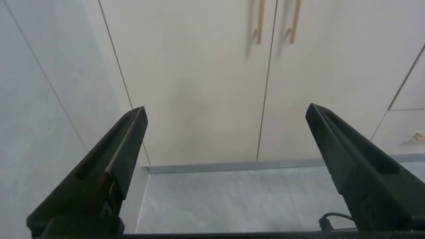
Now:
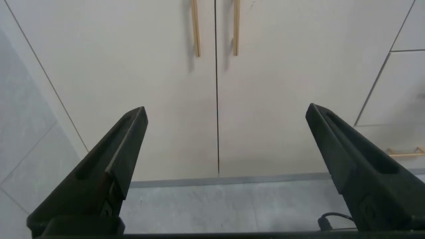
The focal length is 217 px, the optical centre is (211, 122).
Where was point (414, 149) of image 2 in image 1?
out of view
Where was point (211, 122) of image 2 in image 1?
[258, 106]
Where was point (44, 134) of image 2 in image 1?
[111, 115]
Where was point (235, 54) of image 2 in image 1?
[291, 42]
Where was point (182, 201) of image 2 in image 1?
[221, 184]
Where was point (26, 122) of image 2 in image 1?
[101, 102]
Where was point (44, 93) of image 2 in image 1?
[112, 77]
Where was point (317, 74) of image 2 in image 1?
[360, 60]
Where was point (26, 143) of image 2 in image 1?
[100, 121]
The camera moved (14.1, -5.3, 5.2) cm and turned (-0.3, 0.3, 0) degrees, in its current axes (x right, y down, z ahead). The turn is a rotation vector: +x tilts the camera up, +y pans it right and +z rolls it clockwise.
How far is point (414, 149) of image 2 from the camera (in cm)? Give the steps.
Same point in image 1: out of view, so can't triangulate
Estimated depth ≈ 70.4 cm
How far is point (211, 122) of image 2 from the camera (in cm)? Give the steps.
Same point in image 1: (258, 106)
Lens distortion: small
Corrected for the turn = (258, 106) rotated by (0.3, -0.3, 0) degrees = (257, 105)
Parallax in x = 257 - 211 = 46 px
Pixels from centre = 257 - 211 = 46 px
Depth = (focal length * move right - pixels from centre * move ahead) / parallax = (217 * 14.1 - 46 * 5.2) / 46 = (3059.7 - 239.2) / 46 = 2820.5 / 46 = 61.3 cm
